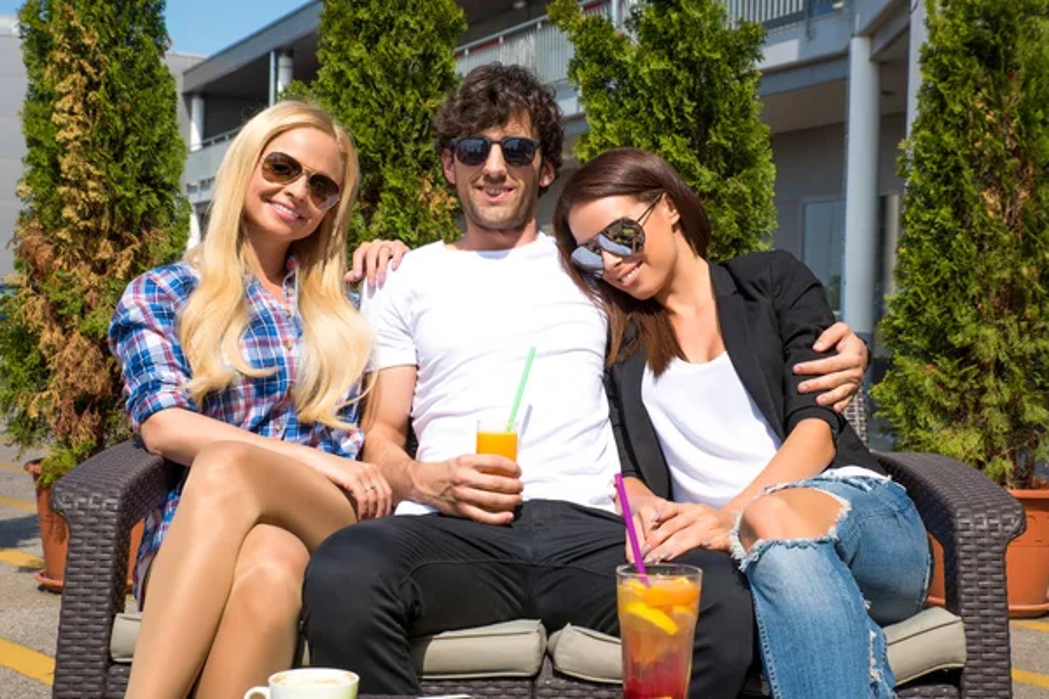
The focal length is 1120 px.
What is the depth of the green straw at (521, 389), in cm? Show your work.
Opposite edges: (533, 347), (509, 431)
Actual size ≈ 21.7 cm
Size in pixels = sqrt((533 - 509)^2 + (431 - 347)^2) = 87 px
Distance = focal length * actual size / size in pixels = 1120 * 21.7 / 87 = 279.4 cm
